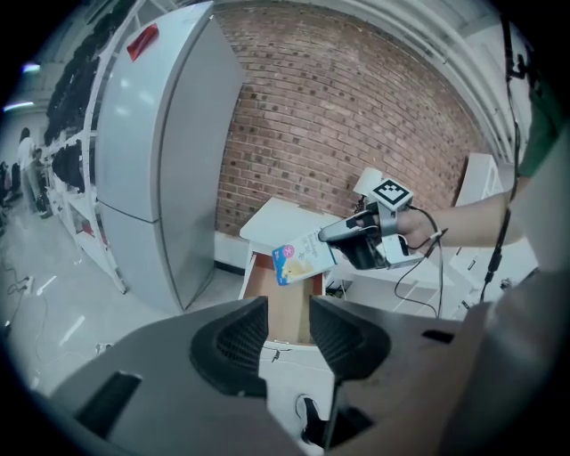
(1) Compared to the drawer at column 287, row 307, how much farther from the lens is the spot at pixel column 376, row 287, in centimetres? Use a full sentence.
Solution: Along the depth axis, the spot at pixel column 376, row 287 lies beyond the drawer at column 287, row 307 by 44.0 centimetres.
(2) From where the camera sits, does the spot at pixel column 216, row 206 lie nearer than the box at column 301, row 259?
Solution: No
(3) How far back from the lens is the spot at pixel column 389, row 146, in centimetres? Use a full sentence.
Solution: The scene depth at the spot at pixel column 389, row 146 is 72.7 centimetres.
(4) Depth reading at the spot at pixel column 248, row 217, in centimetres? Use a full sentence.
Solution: From the viewpoint of this photo, the spot at pixel column 248, row 217 is 98.7 centimetres away.
